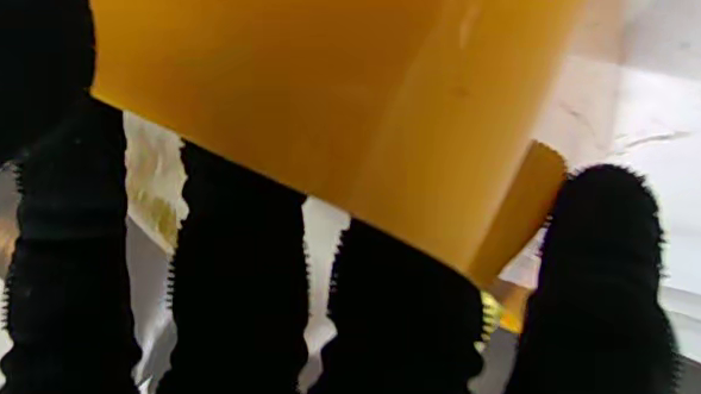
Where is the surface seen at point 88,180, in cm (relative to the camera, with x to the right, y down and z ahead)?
(-4.8, -0.3, 11.3)

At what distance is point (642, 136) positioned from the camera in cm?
20.5

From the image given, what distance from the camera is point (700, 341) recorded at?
358mm

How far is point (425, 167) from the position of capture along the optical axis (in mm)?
89

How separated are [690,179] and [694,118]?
1.37 inches

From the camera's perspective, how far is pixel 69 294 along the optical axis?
0.370 feet

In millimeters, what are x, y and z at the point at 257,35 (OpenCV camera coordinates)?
(-14, -25, 97)

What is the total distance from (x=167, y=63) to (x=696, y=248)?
217 mm

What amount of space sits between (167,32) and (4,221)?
0.495 metres

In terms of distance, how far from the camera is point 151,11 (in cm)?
10.7

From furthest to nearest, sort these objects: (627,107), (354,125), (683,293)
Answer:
(683,293)
(627,107)
(354,125)

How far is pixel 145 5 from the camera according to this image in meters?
0.108

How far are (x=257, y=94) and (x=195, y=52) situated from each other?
0.015m

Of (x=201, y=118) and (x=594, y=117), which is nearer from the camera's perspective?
(x=201, y=118)

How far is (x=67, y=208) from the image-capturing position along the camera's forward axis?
0.368 ft

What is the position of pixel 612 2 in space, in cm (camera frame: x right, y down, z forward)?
(5.5, -4.3, 15.7)

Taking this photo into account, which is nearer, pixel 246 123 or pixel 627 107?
pixel 246 123

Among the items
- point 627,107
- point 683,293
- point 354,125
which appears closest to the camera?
point 354,125

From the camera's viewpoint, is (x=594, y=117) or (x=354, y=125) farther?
(x=594, y=117)

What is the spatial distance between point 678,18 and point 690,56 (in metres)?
0.013

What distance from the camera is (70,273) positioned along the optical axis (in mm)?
113

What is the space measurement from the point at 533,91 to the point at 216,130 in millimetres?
45

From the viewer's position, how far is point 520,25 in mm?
92
